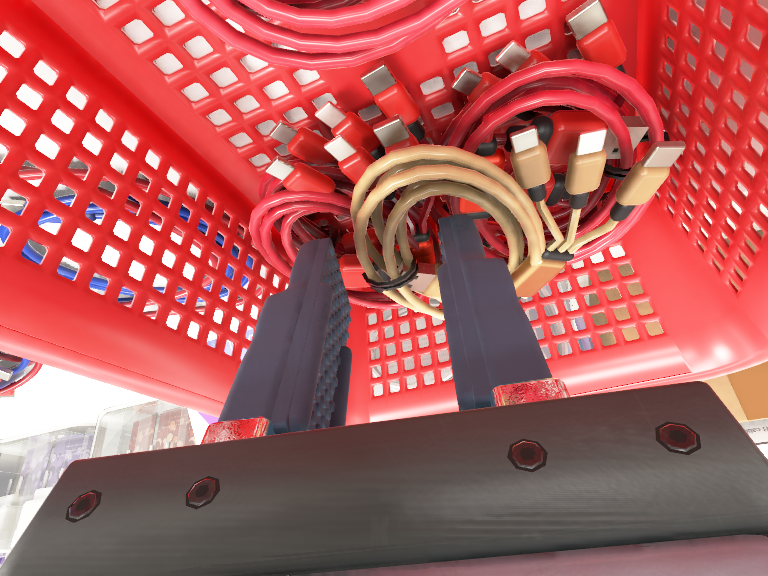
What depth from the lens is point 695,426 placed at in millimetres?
57

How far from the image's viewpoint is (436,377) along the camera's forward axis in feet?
0.685

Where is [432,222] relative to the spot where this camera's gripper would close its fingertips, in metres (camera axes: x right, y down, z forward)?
(0.016, -0.017, 0.026)

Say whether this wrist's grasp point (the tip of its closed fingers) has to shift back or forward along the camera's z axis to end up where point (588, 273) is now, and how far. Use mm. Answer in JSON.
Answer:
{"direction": "forward", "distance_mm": 41}

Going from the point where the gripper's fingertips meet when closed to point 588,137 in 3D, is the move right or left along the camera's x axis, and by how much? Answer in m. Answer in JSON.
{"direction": "right", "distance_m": 0.049}

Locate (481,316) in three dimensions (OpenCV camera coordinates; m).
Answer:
(0.020, 0.006, 0.098)

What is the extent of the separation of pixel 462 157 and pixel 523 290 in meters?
0.071

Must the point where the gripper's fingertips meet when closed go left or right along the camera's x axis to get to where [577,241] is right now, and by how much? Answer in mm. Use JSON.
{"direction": "right", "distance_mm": 61}

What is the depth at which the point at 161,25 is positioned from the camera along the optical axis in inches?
4.76

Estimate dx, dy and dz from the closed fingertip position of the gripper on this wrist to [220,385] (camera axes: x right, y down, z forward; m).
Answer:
(-0.058, 0.041, 0.007)

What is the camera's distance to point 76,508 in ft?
0.214

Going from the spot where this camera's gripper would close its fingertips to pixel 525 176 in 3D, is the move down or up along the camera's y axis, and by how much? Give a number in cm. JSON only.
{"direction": "up", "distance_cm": 2.3}

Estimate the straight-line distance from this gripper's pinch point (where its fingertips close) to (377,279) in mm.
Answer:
15

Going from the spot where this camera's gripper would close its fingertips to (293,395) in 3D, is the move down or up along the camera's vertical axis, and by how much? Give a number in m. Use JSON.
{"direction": "down", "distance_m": 0.028}

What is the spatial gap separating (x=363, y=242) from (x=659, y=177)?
0.084 meters

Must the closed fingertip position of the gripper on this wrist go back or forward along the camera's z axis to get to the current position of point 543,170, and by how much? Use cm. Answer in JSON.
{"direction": "back", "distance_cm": 2.5}

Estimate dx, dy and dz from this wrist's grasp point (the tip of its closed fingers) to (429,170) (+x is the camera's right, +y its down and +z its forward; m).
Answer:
(0.009, -0.022, -0.034)

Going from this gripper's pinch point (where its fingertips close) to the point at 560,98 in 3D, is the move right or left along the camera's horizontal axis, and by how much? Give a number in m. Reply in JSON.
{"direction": "right", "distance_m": 0.042}

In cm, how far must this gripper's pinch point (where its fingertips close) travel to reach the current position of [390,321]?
7.4

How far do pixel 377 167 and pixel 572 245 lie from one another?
74mm
